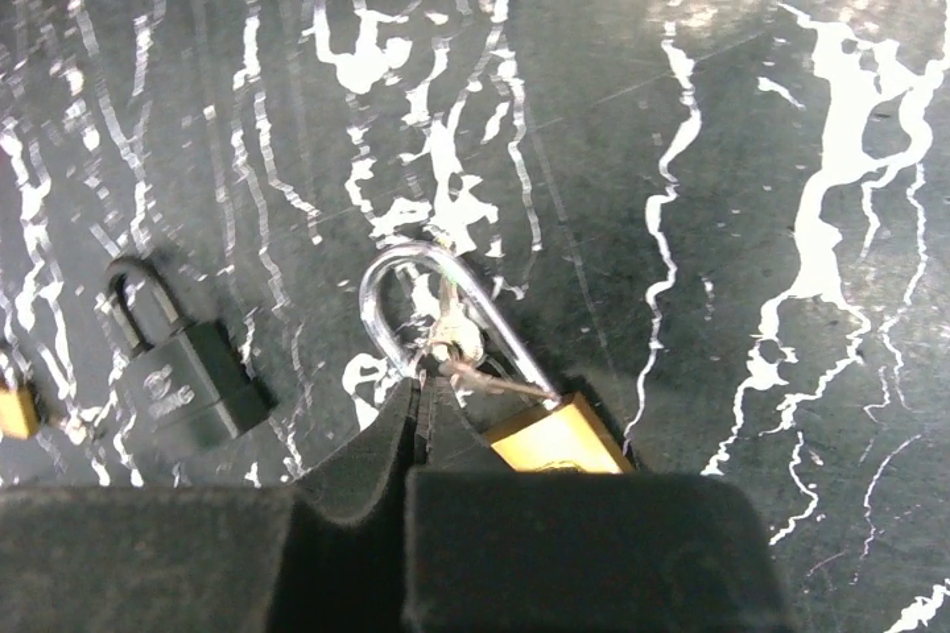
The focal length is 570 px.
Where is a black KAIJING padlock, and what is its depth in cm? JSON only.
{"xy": [201, 402], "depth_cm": 22.7}
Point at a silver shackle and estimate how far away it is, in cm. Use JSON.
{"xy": [421, 253], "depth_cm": 18.5}
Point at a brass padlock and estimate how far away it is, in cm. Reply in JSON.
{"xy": [5, 396], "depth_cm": 33.2}
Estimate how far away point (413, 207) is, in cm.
18.2
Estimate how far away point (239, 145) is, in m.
0.202
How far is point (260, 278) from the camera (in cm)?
22.2
